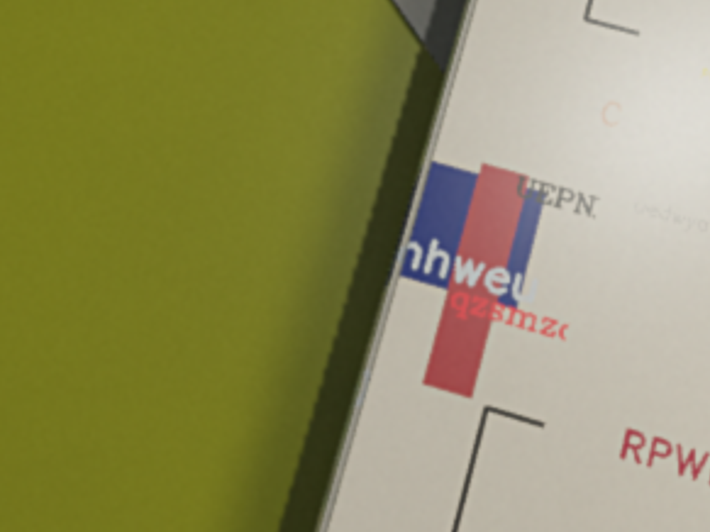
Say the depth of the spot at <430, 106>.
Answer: Judging by eye, the spot at <430, 106> is 0.166 m from the camera.
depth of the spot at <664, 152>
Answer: Measured from the camera, the spot at <664, 152> is 0.148 m away.
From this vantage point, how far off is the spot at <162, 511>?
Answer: The distance between the lens and the spot at <162, 511> is 0.149 m.
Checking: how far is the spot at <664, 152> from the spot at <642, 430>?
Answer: The real-world distance between the spot at <664, 152> and the spot at <642, 430> is approximately 0.043 m.
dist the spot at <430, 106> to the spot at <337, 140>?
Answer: Measured point to point, the spot at <430, 106> and the spot at <337, 140> are 0.018 m apart.
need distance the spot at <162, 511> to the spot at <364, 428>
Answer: The distance from the spot at <162, 511> to the spot at <364, 428> is 0.039 m.
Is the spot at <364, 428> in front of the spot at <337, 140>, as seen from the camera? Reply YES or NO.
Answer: YES
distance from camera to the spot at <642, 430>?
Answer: In camera coordinates, the spot at <642, 430> has a depth of 0.139 m.
